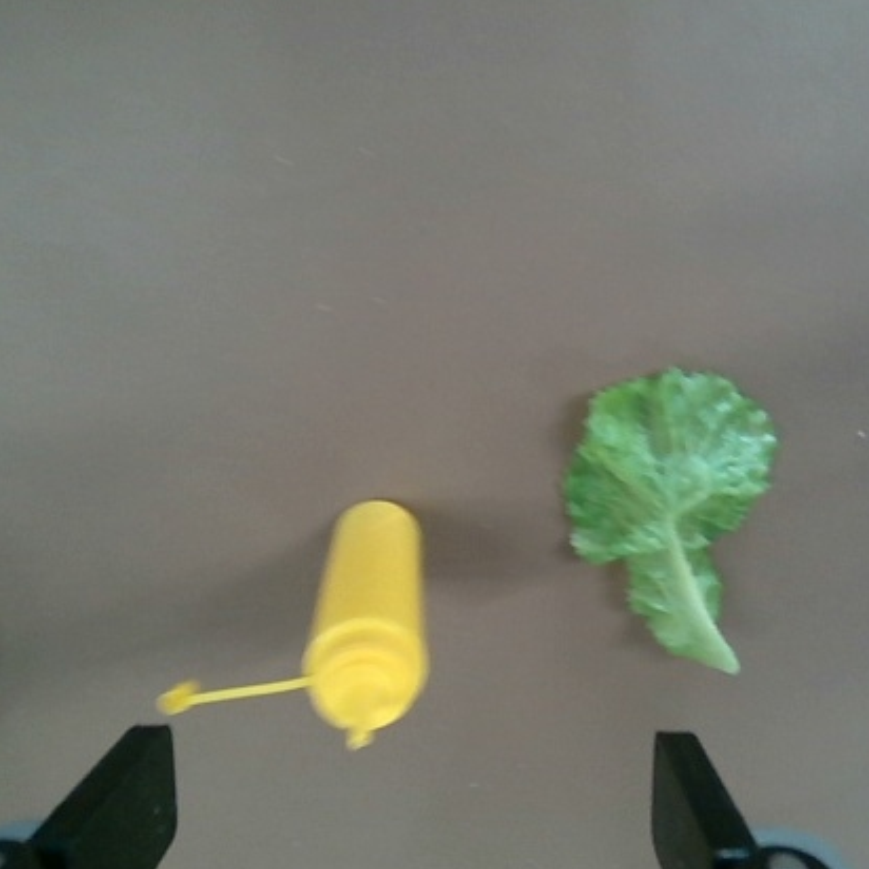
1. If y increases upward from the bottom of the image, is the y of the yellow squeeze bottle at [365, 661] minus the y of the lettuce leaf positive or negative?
negative
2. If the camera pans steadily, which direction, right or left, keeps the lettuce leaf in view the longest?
right
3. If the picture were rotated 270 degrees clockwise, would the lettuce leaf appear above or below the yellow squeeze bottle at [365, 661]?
above
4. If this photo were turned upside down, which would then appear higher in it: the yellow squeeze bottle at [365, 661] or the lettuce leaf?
the yellow squeeze bottle
